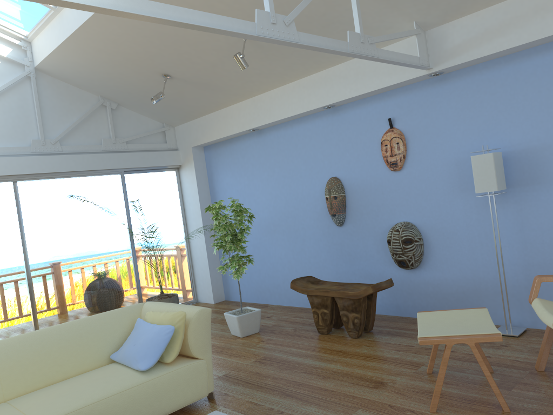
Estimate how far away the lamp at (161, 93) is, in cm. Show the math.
Edge pixels: (169, 75), (154, 104)
Real span ≈ 36.7 cm
Span in pixels = √((169 - 154)² + (104 - 75)²) = 33 px
Focal length ≈ 480 px
Distance = focal length × real span / span in pixels = 480 × 36.7 / 33 = 533.8 cm
